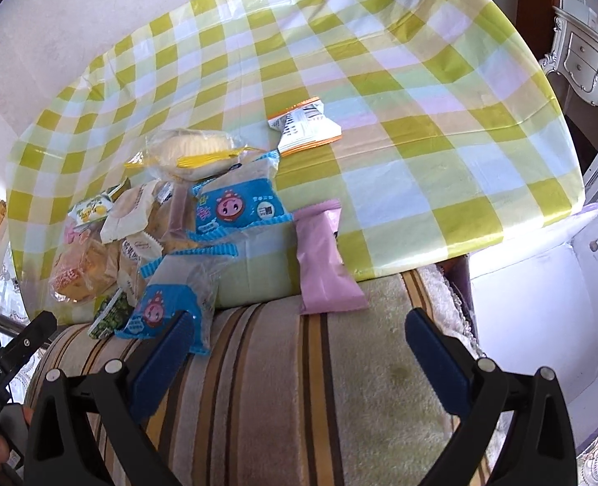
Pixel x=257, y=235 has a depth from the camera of 19.7 centimeters.
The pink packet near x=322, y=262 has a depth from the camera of 15.0 centimeters.
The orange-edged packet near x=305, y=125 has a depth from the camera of 21.0 centimeters.
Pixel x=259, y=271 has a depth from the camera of 18.4 centimeters.
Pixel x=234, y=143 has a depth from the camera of 21.3 centimeters.
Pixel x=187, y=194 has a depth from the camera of 19.9 centimeters.
